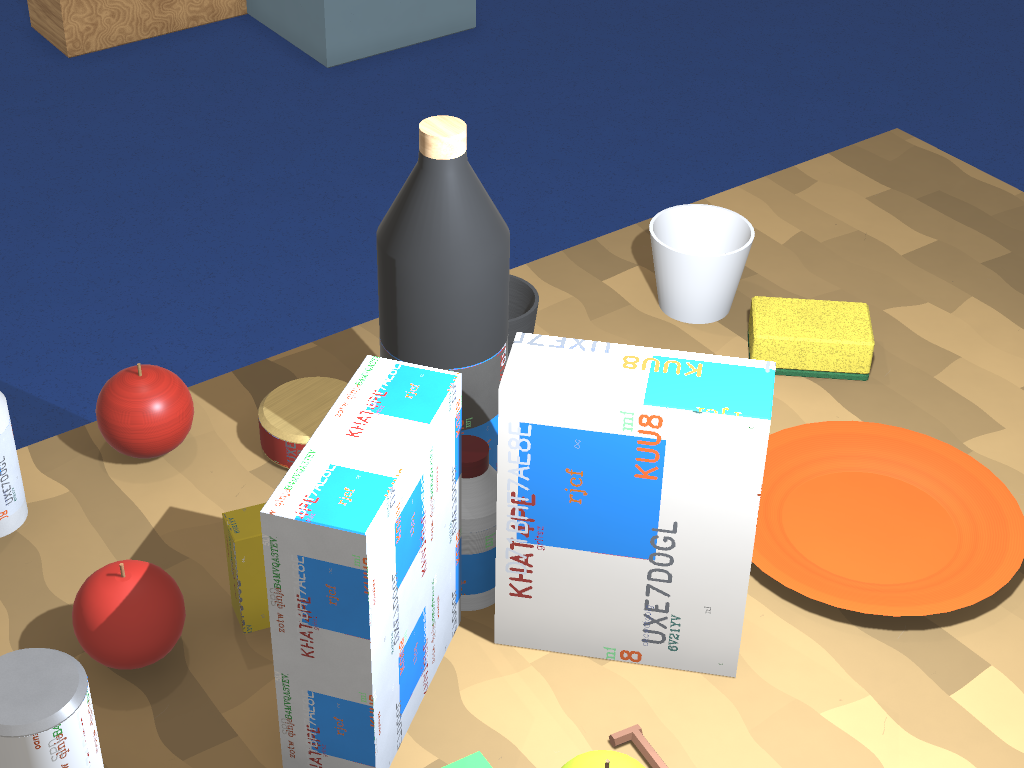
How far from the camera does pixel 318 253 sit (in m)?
2.71

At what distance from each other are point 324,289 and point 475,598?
1553 millimetres

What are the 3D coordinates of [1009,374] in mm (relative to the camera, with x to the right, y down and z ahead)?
(414, -8, 1373)

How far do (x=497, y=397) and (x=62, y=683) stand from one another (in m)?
0.36

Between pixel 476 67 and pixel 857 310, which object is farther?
pixel 476 67

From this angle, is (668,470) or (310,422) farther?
(310,422)

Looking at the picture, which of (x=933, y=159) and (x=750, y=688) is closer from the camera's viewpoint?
(x=750, y=688)

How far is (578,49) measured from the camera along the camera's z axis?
3395 mm

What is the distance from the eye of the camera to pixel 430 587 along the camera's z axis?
3.368ft

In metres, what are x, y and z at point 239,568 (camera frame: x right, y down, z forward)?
(-0.177, 0.120, 1.072)

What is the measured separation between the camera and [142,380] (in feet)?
4.03

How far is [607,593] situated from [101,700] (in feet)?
1.09

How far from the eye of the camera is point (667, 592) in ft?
3.44

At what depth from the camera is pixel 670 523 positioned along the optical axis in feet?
3.34

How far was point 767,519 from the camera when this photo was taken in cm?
120.1

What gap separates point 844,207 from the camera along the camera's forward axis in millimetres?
1600

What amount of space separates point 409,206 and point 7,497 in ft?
1.21
